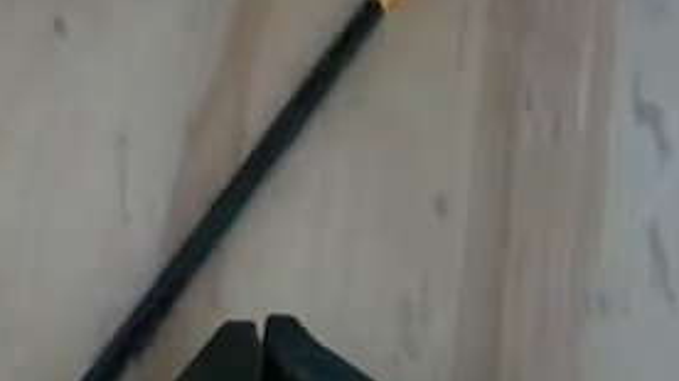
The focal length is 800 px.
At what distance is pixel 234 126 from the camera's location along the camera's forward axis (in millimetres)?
128

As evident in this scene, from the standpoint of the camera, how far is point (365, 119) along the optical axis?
0.134m

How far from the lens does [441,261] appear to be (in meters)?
0.131

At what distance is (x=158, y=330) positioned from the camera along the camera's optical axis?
117mm

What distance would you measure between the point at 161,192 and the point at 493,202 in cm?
5.3

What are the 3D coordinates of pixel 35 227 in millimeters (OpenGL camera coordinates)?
(-47, -6, -117)

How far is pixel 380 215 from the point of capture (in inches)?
5.13

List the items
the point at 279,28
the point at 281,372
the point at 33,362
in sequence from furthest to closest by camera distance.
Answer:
the point at 279,28 → the point at 33,362 → the point at 281,372

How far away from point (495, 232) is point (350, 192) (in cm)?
2.4

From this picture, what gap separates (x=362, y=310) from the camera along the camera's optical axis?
0.126m

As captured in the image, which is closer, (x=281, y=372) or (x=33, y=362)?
(x=281, y=372)

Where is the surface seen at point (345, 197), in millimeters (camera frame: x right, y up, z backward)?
(0, -1, -130)

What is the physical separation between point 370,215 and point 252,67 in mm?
31

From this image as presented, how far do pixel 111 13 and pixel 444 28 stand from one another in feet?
0.184

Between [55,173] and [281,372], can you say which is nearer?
[281,372]

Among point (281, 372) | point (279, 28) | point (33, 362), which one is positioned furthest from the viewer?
point (279, 28)

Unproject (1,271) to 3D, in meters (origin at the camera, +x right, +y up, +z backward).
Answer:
(-0.051, -0.012, -0.114)

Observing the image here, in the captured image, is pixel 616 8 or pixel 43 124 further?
pixel 616 8

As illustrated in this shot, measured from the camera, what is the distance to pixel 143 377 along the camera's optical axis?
115mm

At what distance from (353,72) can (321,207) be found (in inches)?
0.94

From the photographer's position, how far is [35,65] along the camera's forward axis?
12.3 cm

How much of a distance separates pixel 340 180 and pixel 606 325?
0.047 m

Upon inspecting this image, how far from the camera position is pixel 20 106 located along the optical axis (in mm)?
121
